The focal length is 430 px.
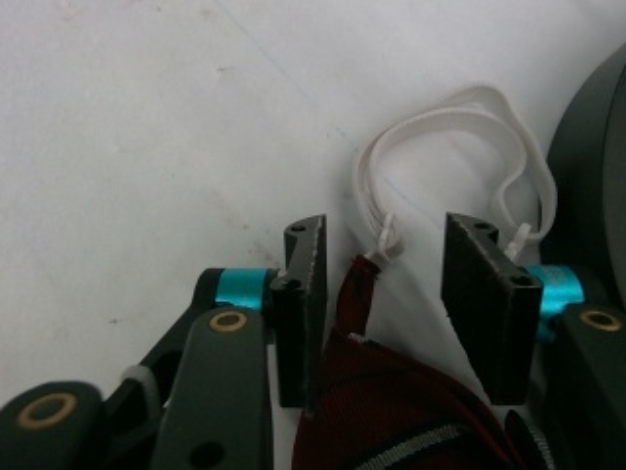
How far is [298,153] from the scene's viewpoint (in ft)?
0.40

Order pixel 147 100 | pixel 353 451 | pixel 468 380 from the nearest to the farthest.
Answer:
pixel 353 451, pixel 468 380, pixel 147 100

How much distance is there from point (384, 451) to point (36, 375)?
0.09 metres

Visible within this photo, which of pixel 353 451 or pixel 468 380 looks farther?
pixel 468 380

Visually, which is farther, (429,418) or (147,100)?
(147,100)

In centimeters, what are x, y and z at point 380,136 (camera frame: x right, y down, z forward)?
(1.9, -2.8, 12.0)

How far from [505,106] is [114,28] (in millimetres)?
119

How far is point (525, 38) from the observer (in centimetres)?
12.7

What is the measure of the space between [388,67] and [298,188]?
0.152 ft

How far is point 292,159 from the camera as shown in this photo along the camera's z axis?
0.402 ft

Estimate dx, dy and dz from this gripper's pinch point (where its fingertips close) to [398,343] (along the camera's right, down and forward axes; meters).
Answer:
(0.006, 0.022, 0.000)

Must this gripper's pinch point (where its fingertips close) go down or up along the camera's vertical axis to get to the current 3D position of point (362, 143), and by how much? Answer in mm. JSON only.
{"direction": "up", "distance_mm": 33}

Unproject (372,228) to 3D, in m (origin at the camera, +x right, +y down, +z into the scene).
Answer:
(0.017, -0.002, 0.116)

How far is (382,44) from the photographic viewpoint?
0.421ft

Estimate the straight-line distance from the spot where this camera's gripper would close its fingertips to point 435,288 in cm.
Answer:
1.9

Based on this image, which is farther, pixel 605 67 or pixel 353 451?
pixel 605 67

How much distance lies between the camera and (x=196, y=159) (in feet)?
0.41

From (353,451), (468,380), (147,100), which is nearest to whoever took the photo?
(353,451)

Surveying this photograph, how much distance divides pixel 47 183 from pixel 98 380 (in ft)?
0.19

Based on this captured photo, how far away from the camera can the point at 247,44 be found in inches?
5.12

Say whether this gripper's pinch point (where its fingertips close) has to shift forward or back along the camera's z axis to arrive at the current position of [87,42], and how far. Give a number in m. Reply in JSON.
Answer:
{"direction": "forward", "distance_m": 0.021}

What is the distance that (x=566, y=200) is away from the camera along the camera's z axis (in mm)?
105

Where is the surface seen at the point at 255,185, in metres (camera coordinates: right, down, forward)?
(-0.016, -0.014, 0.122)

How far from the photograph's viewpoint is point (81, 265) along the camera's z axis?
0.12m

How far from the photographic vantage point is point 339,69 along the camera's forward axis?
0.13 metres

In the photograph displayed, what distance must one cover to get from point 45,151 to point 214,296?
3.46 inches

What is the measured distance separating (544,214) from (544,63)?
51 mm
